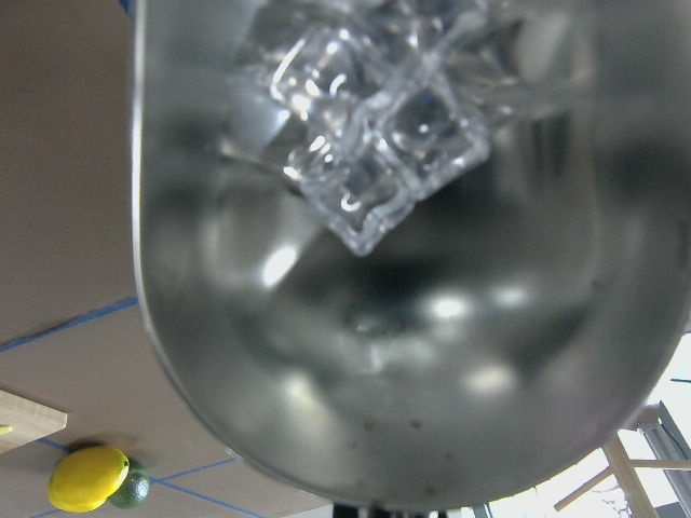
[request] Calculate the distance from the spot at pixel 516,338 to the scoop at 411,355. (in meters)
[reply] 0.034 m.
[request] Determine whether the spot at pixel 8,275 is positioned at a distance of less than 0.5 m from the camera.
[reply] Yes.
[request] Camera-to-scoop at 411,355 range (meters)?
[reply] 0.163 m.
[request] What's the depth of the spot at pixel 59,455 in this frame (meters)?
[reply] 0.622 m.
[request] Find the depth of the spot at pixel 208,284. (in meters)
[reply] 0.150 m.
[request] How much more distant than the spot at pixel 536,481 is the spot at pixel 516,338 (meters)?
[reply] 0.026 m.
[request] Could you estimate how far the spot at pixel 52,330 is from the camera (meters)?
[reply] 0.426 m.
